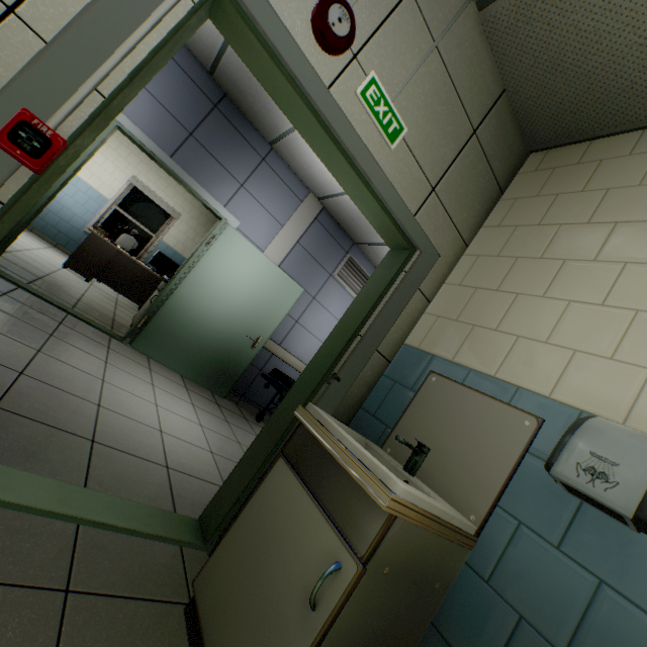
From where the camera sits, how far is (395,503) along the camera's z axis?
37.3 inches

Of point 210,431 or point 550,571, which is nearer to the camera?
point 550,571

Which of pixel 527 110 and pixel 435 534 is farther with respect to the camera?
pixel 527 110

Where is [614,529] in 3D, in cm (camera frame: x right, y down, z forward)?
(95, 67, 106)

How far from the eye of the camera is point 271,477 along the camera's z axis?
4.56 ft

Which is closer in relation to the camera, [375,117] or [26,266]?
[375,117]

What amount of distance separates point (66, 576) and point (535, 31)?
130 inches

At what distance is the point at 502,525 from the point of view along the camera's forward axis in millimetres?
1250

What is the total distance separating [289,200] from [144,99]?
80.6 inches

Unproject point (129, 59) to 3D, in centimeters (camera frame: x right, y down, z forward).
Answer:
(-68, -92, 113)

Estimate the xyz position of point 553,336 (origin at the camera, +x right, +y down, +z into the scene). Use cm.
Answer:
(109, 6, 153)

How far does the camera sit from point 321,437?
4.06 feet

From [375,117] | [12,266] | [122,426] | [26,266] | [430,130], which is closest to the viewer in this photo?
[375,117]

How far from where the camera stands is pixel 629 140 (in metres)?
1.87

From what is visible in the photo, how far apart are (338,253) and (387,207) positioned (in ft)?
12.0

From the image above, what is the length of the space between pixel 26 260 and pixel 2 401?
417cm

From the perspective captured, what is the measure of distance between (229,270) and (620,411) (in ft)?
13.7

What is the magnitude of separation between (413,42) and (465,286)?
53.2 inches

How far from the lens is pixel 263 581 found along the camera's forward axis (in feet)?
3.69

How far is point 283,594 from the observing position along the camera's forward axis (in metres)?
1.05

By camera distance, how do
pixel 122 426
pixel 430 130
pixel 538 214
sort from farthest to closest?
pixel 122 426
pixel 538 214
pixel 430 130

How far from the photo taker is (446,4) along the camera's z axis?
1.73 meters

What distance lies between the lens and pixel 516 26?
5.88 feet
